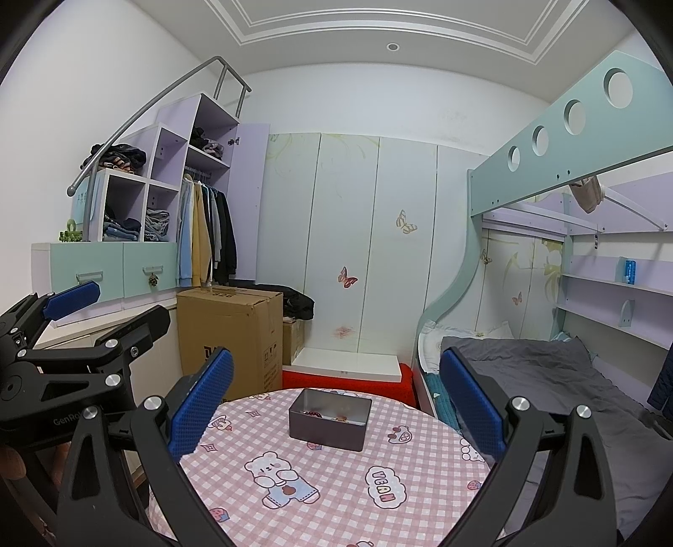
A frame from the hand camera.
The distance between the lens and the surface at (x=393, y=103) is 1.53 m.
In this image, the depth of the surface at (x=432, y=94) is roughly 1.48 m.
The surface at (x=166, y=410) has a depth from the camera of 0.06 m.
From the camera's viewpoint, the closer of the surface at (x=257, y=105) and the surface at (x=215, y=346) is the surface at (x=215, y=346).
